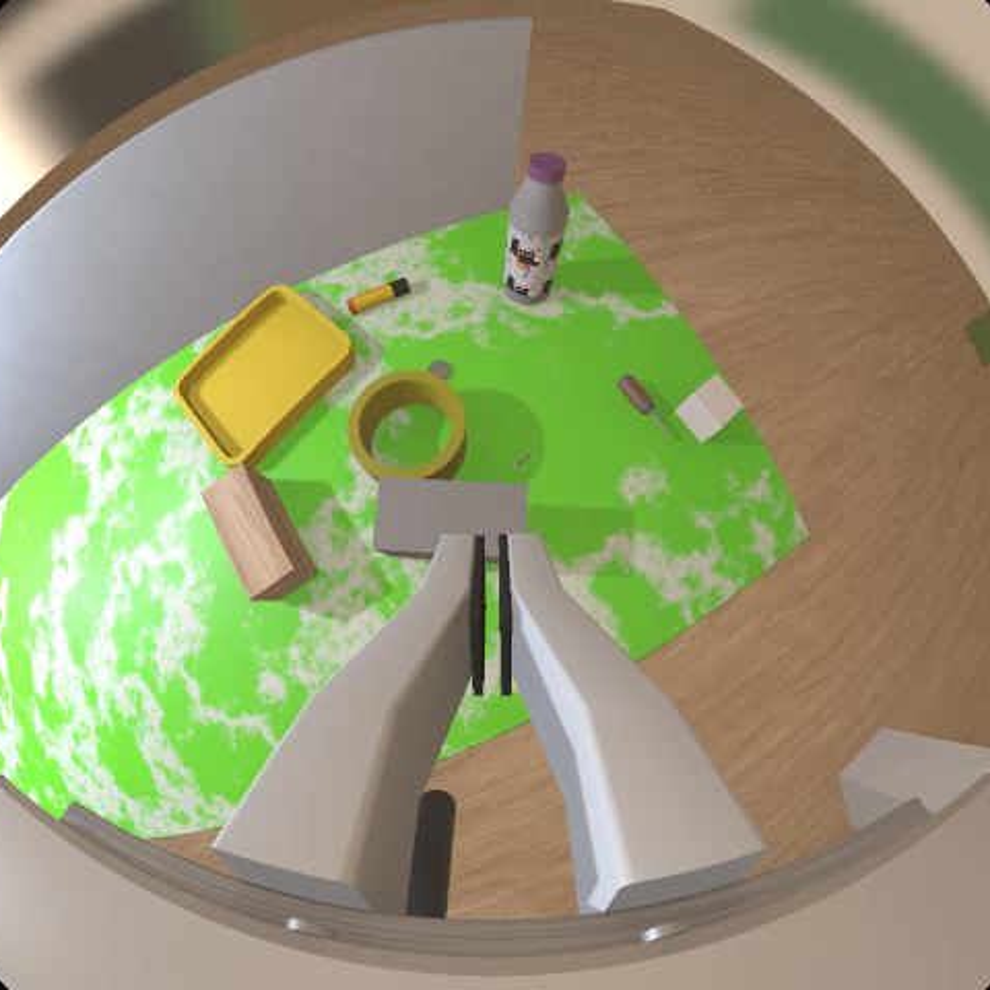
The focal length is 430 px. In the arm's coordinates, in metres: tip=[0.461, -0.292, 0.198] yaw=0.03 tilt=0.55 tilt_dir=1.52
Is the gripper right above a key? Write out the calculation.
Key: at (440, 370)
Where the gripper would land: (481, 586)
Error right in the picture ≈ -0.038 m
Error up in the picture ≈ 0.196 m
Picture right, in the arm's axes = (cos(yaw), sin(yaw)) = (cos(0.03), sin(0.03)) = (1.000, 0.030)
Picture up, in the arm's axes = (-sin(yaw), cos(yaw)) = (-0.030, 1.000)
Move = error right × picture right + error up × picture up = -0.038 × (1.000, 0.030) + 0.196 × (-0.030, 1.000) = (-0.044, 0.195) m
Goal = tip + move = (0.461, -0.292) + (-0.044, 0.195) = (0.417, -0.097) m
Distance to move = √((-0.044)² + 0.195²) = 0.200 m
Lined up (within 0.02 m)? 0.200 ≥ 0.02, so no
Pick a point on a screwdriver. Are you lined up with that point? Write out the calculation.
Screwdriver: at (640, 399)
Where the gripper would land: (481, 586)
Error right in the picture ≈ 0.147 m
Error up in the picture ≈ 0.165 m
Picture right, in the arm's axes = (cos(yaw), sin(yaw)) = (cos(0.03), sin(0.03)) = (1.000, 0.030)
Picture up, in the arm's axes = (-sin(yaw), cos(yaw)) = (-0.030, 1.000)
Move = error right × picture right + error up × picture up = 0.147 × (1.000, 0.030) + 0.165 × (-0.030, 1.000) = (0.142, 0.169) m
Goal = tip + move = (0.461, -0.292) + (0.142, 0.169) = (0.603, -0.123) m
Distance to move = √(0.142² + 0.169²) = 0.221 m
Lined up (within 0.02 m)? 0.221 ≥ 0.02, so no
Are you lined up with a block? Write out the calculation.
Block: at (444, 510)
Where the gripper would land: (481, 586)
Error right in the picture ≈ -0.026 m
Error up in the picture ≈ 0.052 m
Picture right, in the arm's axes = (cos(yaw), sin(yaw)) = (cos(0.03), sin(0.03)) = (1.000, 0.030)
Picture up, in the arm's axes = (-sin(yaw), cos(yaw)) = (-0.030, 1.000)
Move = error right × picture right + error up × picture up = -0.026 × (1.000, 0.030) + 0.052 × (-0.030, 1.000) = (-0.028, 0.051) m
Goal = tip + move = (0.461, -0.292) + (-0.028, 0.051) = (0.433, -0.241) m
Distance to move = √((-0.028)² + 0.051²) = 0.058 m
Lined up (within 0.02 m)? 0.058 ≥ 0.02, so no
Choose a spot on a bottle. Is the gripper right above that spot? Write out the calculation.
Bottle: at (537, 229)
Where the gripper would land: (481, 586)
Error right in the picture ≈ 0.044 m
Error up in the picture ≈ 0.279 m
Picture right, in the arm's axes = (cos(yaw), sin(yaw)) = (cos(0.03), sin(0.03)) = (1.000, 0.030)
Picture up, in the arm's axes = (-sin(yaw), cos(yaw)) = (-0.030, 1.000)
Move = error right × picture right + error up × picture up = 0.044 × (1.000, 0.030) + 0.279 × (-0.030, 1.000) = (0.036, 0.280) m
Goal = tip + move = (0.461, -0.292) + (0.036, 0.280) = (0.497, -0.012) m
Distance to move = √(0.036² + 0.280²) = 0.282 m
Lined up (within 0.02 m)? 0.282 ≥ 0.02, so no
